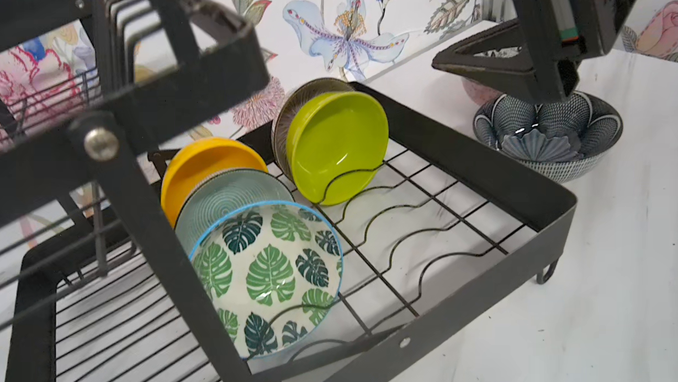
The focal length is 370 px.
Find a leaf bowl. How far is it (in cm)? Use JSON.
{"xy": [267, 256], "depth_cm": 31.8}
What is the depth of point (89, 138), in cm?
9.7
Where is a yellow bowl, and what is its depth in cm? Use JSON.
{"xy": [212, 155], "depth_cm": 34.8}
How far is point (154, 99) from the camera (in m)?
0.102
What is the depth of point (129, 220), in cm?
11.3
